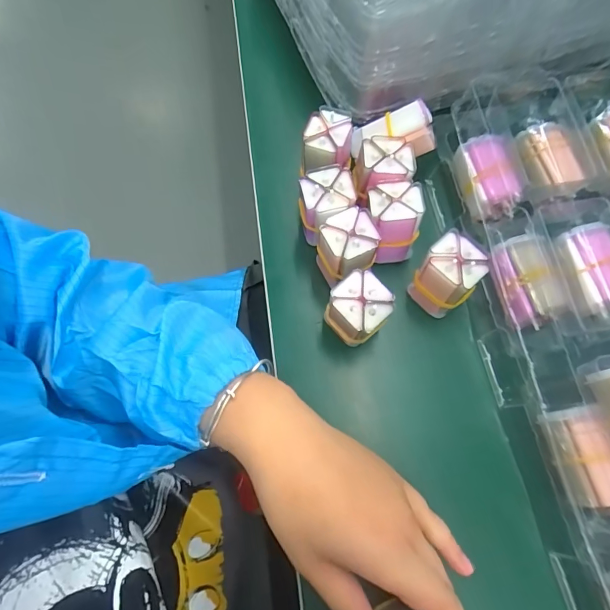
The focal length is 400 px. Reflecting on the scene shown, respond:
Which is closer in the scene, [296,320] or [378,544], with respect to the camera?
[378,544]

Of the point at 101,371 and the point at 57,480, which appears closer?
the point at 57,480

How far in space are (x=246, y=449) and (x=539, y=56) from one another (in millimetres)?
371

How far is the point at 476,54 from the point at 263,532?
20.55 inches

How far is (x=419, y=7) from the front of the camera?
26.9 centimetres

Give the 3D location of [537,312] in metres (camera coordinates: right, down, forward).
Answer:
(0.156, 0.005, 0.270)

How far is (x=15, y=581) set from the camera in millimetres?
169

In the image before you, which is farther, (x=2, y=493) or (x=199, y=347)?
(x=199, y=347)

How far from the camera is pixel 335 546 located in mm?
205

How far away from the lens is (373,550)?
200 millimetres

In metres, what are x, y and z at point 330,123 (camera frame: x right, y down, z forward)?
(0.018, -0.130, 0.290)

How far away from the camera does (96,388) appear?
0.256 meters

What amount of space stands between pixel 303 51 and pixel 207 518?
1.375 feet

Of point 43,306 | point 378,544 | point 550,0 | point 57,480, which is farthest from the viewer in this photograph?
point 550,0

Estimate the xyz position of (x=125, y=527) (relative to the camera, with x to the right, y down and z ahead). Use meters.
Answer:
(-0.100, 0.124, 0.226)

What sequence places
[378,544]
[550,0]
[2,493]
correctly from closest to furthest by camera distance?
[2,493] → [378,544] → [550,0]

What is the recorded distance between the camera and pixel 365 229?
0.262 m

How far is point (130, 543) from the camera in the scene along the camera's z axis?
0.223 m

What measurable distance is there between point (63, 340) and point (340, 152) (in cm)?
22.0

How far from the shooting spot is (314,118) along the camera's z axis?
0.291 meters

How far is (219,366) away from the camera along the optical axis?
0.242 metres

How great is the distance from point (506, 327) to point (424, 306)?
0.056 meters
